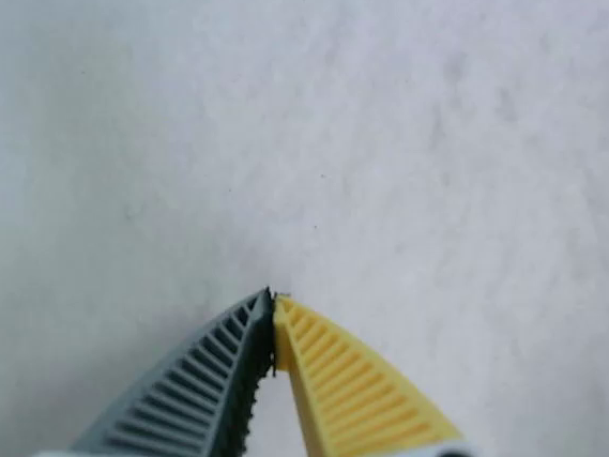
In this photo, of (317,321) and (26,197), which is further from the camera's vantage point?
(26,197)

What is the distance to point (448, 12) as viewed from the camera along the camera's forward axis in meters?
0.173

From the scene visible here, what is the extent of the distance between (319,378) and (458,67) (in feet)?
0.396

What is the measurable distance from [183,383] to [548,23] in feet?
0.547

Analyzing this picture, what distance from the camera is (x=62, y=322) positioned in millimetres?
156

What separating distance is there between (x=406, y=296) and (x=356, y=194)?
3.7 cm

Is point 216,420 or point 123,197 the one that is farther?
point 123,197

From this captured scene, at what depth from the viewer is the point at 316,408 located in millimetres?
92

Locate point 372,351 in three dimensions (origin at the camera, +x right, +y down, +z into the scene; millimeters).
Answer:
(15, 27, 105)

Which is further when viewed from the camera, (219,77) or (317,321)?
(219,77)

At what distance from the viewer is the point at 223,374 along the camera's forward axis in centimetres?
10.2

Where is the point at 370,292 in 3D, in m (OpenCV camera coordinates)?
(0.021, 0.020, 0.152)

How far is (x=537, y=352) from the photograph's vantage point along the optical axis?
144mm

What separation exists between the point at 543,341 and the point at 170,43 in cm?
16.2

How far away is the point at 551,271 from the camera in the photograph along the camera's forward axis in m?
0.149

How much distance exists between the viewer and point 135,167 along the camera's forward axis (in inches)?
6.62

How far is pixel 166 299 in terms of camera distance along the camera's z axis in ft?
0.511

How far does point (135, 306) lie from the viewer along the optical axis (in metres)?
0.156

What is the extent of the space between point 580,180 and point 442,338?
6.8cm

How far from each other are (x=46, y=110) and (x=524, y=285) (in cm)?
17.4

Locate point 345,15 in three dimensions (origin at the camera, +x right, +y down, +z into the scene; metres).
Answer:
(0.015, -0.077, 0.176)
